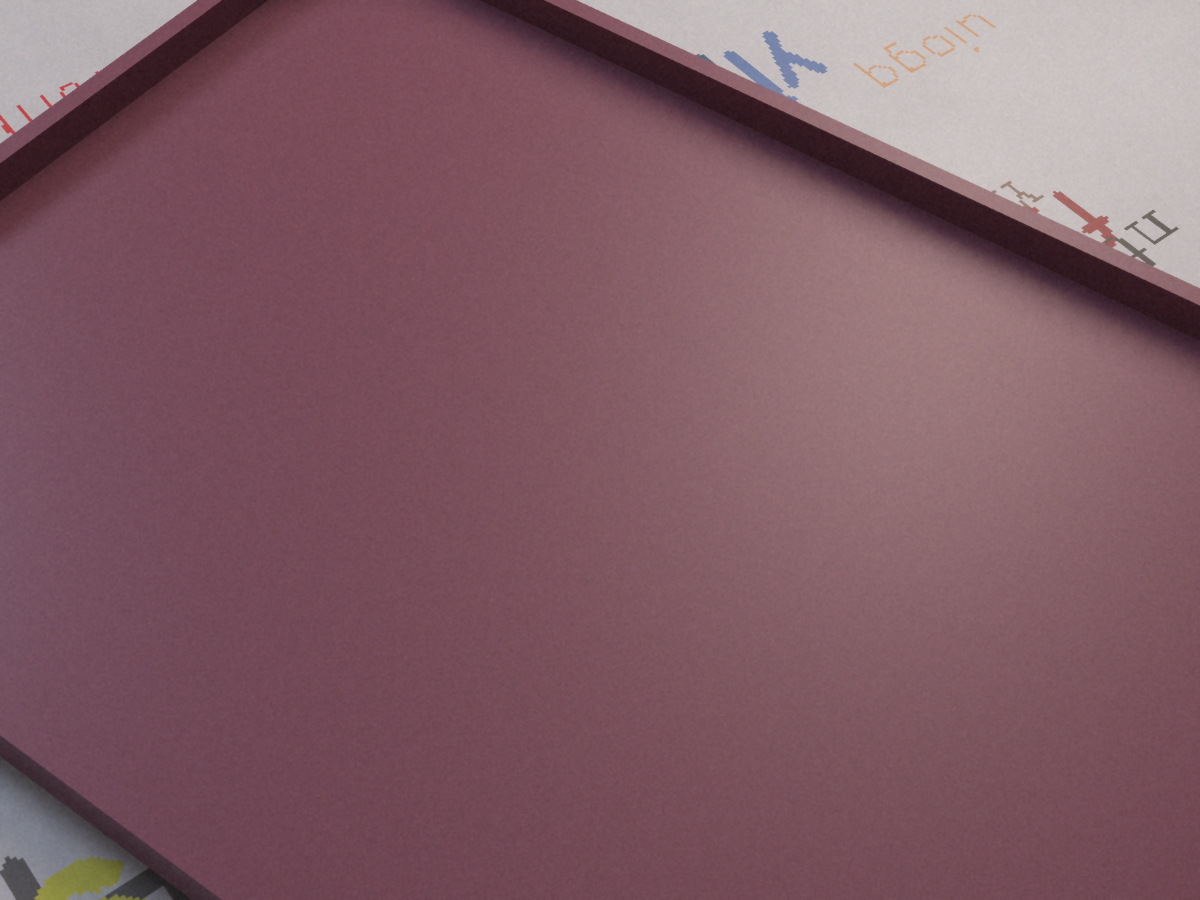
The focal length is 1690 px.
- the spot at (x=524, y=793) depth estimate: 23.4 cm
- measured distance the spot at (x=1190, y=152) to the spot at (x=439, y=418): 15.5 cm
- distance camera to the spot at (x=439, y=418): 27.4 cm
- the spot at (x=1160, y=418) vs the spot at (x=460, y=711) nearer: the spot at (x=460, y=711)
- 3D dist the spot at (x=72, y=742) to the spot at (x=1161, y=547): 16.5 cm
